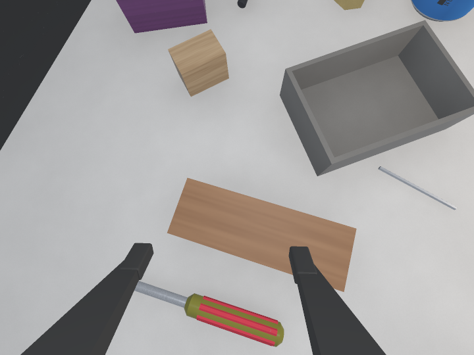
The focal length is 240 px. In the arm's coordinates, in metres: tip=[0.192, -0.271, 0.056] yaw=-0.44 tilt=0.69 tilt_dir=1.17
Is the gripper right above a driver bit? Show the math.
Driver bit: pixel (418, 188)
Where the gripper would land if it went straight down: (226, 246)
Gap right in the picture ≈ 0.137 m
Gap up in the picture ≈ 0.044 m
Picture right, in the arm's axes = (cos(yaw), sin(yaw)) = (cos(-0.44), sin(-0.44)) = (0.905, -0.426)
Picture up, in the arm's axes = (-sin(yaw), cos(yaw)) = (0.426, 0.905)
Move = gap right × picture right + gap up × picture up = 0.137 × (0.905, -0.426) + 0.044 × (0.426, 0.905) = (0.143, -0.019) m
New position = tip + move = (0.192, -0.271) + (0.143, -0.019) = (0.335, -0.290) m
Distance to move = √(0.143² + (-0.019)²) = 0.144 m
Lined up (within 0.02 m)? 0.144 ≥ 0.02, so no
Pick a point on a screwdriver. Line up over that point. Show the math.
Screwdriver: pixel (221, 315)
Where the gripper would land if it went straight down: (226, 246)
Gap right in the picture ≈ -0.004 m
Gap up in the picture ≈ -0.043 m
Picture right, in the arm's axes = (cos(yaw), sin(yaw)) = (cos(-0.44), sin(-0.44)) = (0.905, -0.426)
Picture up, in the arm's axes = (-sin(yaw), cos(yaw)) = (0.426, 0.905)
Move = gap right × picture right + gap up × picture up = -0.004 × (0.905, -0.426) + (-0.043) × (0.426, 0.905) = (-0.022, -0.037) m
New position = tip + move = (0.192, -0.271) + (-0.022, -0.037) = (0.170, -0.308) m
Distance to move = √((-0.022)² + (-0.037)²) = 0.043 m
Lined up already (within 0.02 m)? 0.043 ≥ 0.02, so no
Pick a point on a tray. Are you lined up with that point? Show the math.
Tray: pixel (374, 96)
Where the gripper would land if it went straight down: (226, 246)
Gap right in the picture ≈ 0.115 m
Gap up in the picture ≈ 0.119 m
Picture right, in the arm's axes = (cos(yaw), sin(yaw)) = (cos(-0.44), sin(-0.44)) = (0.905, -0.426)
Picture up, in the arm's axes = (-sin(yaw), cos(yaw)) = (0.426, 0.905)
Move = gap right × picture right + gap up × picture up = 0.115 × (0.905, -0.426) + 0.119 × (0.426, 0.905) = (0.155, 0.059) m
New position = tip + move = (0.192, -0.271) + (0.155, 0.059) = (0.347, -0.212) m
Distance to move = √(0.155² + 0.059²) = 0.166 m
Lined up (within 0.02 m)? 0.166 ≥ 0.02, so no
